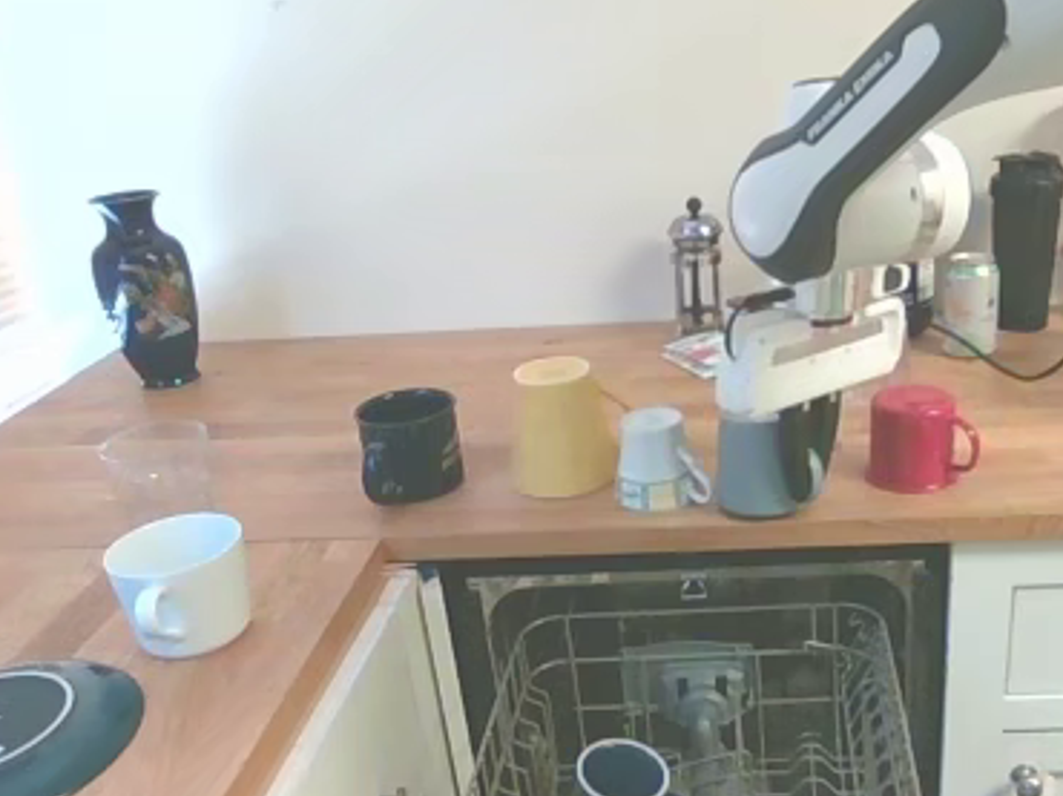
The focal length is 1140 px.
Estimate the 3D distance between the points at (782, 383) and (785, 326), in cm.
4.8
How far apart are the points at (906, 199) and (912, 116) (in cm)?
11.9
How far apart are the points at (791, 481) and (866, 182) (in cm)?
34.5
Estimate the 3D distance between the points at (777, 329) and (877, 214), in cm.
14.9
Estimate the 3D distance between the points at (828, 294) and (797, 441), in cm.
13.9
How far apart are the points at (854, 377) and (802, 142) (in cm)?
28.9
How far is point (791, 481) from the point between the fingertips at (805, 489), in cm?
1.7
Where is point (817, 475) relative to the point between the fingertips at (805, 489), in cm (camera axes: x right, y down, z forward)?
0.9, -1.3, -1.2
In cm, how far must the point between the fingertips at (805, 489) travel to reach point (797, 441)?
5.7
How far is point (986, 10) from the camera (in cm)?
62.8
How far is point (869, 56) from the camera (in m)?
0.690
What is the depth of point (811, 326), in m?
0.925
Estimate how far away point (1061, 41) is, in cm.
62.6
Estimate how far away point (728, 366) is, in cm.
90.5
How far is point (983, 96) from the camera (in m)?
0.661
